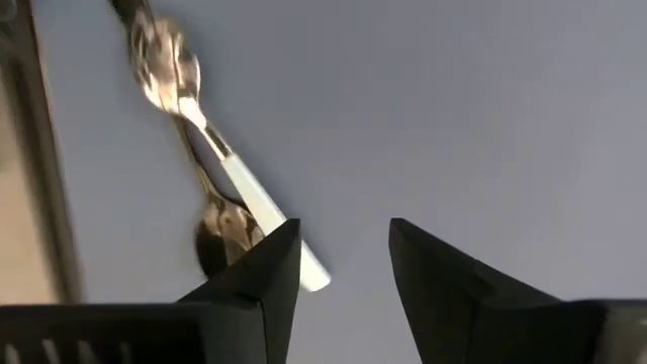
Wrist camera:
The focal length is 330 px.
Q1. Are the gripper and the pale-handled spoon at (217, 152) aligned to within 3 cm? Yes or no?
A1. no

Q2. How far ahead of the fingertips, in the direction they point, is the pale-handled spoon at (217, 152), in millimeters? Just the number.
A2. 59

